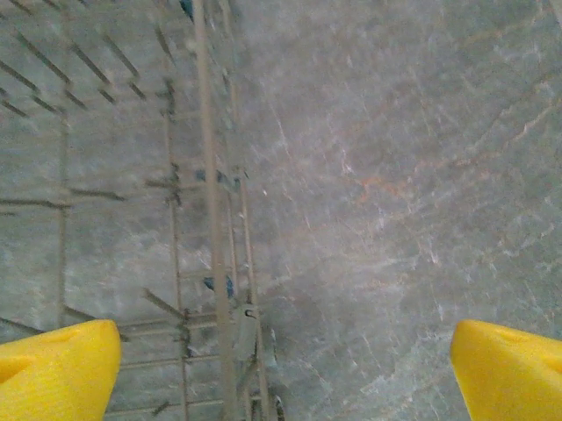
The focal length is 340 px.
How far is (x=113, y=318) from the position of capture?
0.278 meters

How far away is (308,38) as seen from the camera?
0.327 meters

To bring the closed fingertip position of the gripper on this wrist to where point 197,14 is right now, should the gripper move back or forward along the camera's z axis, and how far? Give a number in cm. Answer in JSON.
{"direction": "forward", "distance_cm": 5.8}

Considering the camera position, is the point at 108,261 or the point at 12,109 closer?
the point at 108,261

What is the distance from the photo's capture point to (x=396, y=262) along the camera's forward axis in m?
0.276

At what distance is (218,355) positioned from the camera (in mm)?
266

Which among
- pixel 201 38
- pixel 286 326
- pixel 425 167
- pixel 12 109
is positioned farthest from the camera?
pixel 12 109

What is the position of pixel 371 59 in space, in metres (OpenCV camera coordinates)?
(0.081, -0.139, 0.319)

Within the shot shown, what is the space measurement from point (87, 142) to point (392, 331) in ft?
1.026

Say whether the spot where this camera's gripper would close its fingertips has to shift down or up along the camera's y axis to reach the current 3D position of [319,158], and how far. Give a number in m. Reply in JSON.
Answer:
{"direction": "up", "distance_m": 0.078}

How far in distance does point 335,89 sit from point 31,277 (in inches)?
12.28

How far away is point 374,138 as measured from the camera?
0.301 metres

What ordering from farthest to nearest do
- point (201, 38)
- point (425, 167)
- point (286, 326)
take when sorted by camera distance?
point (425, 167) > point (286, 326) > point (201, 38)

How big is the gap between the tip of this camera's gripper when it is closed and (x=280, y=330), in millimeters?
186

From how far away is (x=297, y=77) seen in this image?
1.045 feet

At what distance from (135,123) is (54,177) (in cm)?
8.8

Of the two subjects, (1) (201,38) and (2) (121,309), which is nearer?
(1) (201,38)

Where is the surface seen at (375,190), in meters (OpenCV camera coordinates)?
(0.077, -0.014, 0.290)

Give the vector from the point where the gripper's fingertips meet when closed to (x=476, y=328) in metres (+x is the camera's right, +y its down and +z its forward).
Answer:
(0.047, -0.006, -0.010)

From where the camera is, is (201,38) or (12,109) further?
(12,109)

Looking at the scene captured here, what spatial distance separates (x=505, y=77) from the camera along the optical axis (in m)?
0.308

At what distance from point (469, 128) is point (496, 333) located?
265 mm

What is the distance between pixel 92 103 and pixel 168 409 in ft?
0.914

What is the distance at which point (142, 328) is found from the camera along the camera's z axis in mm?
276

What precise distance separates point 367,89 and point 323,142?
0.066 metres

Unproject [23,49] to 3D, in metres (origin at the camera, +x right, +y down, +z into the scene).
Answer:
(-0.263, -0.159, 0.343)

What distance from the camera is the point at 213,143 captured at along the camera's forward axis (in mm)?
139
